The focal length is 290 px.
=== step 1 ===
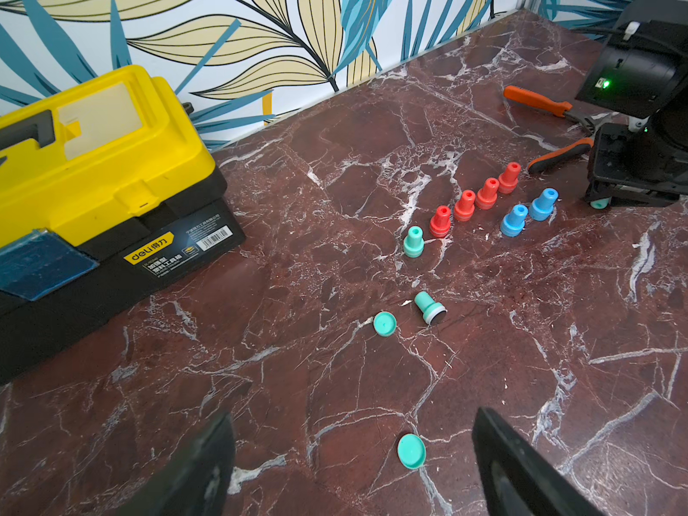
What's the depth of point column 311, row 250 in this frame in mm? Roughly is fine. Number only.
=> 406
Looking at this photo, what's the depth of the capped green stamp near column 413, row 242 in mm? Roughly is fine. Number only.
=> 362
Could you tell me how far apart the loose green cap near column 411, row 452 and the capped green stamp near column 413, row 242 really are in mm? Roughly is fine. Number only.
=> 213
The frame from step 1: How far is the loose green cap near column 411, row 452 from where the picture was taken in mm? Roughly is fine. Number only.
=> 279
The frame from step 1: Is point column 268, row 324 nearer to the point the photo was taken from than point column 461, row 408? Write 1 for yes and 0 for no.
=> 0
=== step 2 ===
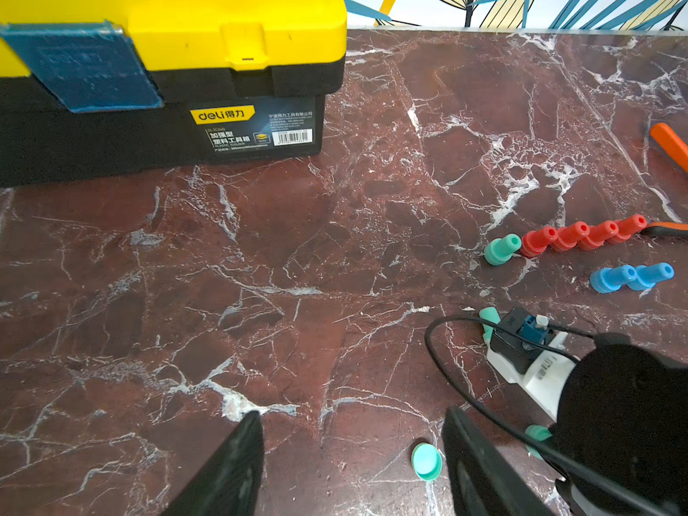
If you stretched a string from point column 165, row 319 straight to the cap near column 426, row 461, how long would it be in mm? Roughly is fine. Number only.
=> 272
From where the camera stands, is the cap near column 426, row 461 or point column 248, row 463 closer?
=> point column 248, row 463
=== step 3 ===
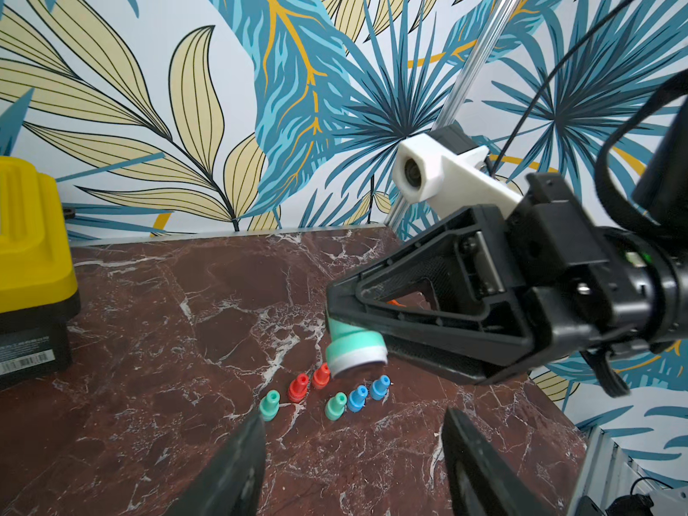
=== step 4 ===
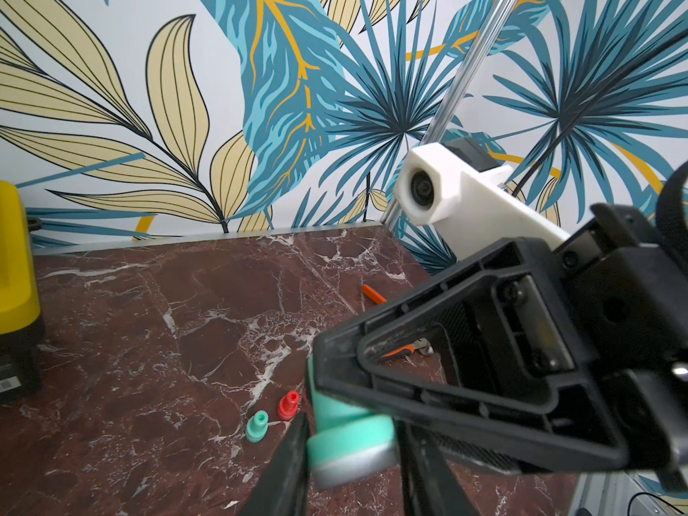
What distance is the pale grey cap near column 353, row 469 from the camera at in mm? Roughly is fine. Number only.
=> 76
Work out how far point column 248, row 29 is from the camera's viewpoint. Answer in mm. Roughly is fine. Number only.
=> 441
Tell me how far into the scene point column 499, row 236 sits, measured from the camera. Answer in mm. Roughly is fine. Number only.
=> 132
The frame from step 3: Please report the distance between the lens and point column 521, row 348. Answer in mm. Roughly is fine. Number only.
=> 103
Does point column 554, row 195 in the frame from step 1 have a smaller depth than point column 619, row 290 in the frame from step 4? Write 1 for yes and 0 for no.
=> 0
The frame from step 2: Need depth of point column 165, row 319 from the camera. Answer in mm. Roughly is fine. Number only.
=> 281
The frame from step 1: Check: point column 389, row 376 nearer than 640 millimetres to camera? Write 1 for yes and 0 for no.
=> 1
